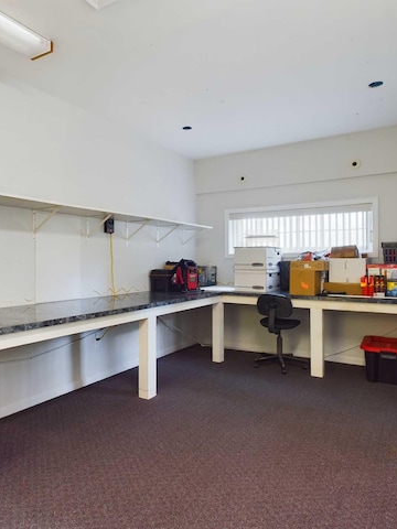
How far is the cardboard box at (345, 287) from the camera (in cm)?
393.6
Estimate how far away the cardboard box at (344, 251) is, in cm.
409.4
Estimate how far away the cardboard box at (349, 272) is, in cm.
394.5
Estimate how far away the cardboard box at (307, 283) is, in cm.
399.2
